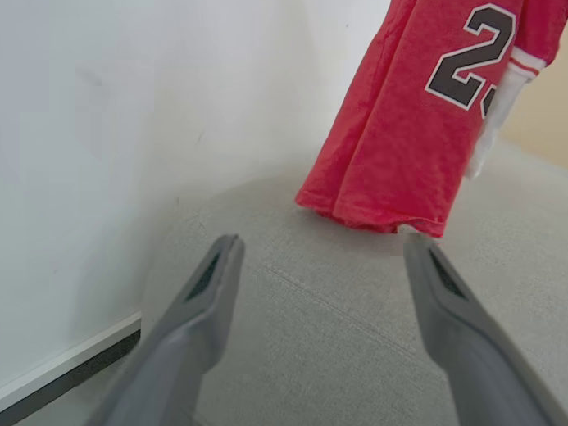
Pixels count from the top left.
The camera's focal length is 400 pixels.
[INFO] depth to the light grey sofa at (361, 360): 34 centimetres
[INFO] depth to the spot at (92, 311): 57 centimetres
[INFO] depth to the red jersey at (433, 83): 36 centimetres
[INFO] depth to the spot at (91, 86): 43 centimetres
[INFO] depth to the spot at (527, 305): 38 centimetres
